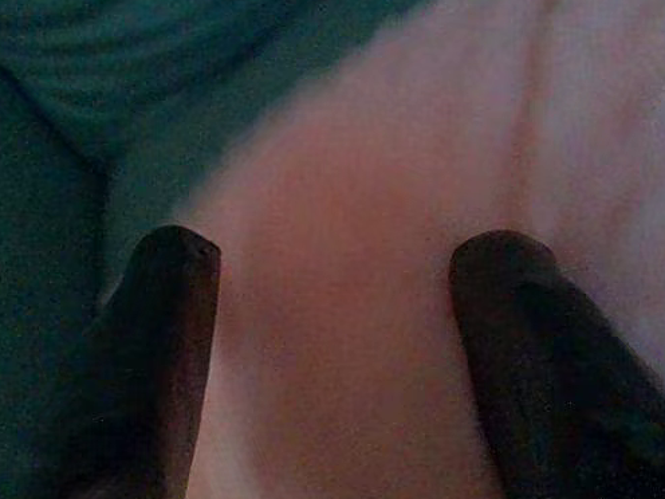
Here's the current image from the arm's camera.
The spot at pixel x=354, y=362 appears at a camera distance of 9.8 cm.
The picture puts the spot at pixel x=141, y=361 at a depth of 6.2 cm.
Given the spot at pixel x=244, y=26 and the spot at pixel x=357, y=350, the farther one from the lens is the spot at pixel x=244, y=26.
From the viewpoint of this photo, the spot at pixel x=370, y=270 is 10.6 cm away.
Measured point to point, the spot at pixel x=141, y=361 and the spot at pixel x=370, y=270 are 5.4 cm apart.
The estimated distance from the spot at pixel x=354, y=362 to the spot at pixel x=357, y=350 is 0.2 cm.
